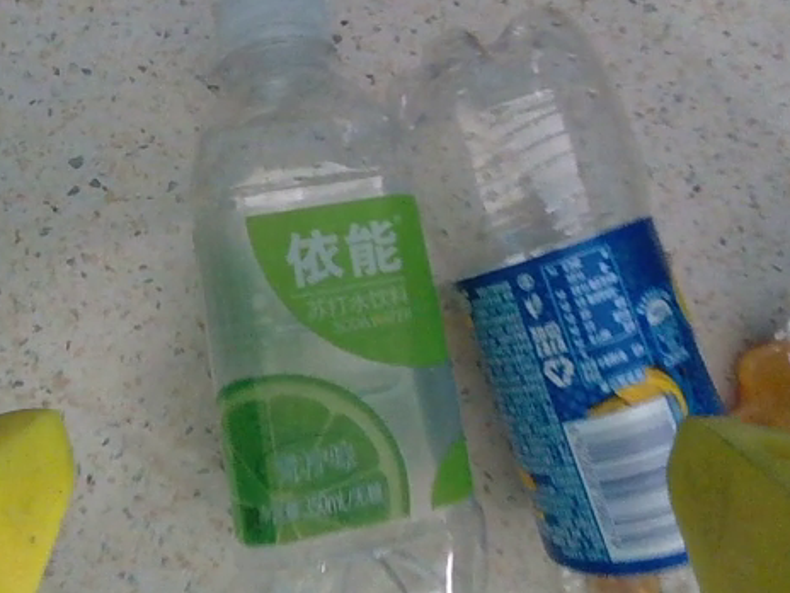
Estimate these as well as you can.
Operator: Tell me: left or right, which way does the blue-labelled bottle at <526, 166> have to move in this photo to be in line with the gripper?
Robot: left
Operator: which way does the blue-labelled bottle at <526, 166> need to move to get to the green label at <346, 264>? left or right?
Robot: left
Operator: Vertically in the image, from the blue-labelled bottle at <526, 166> to the green label at <346, 264>: up or down?
Robot: down
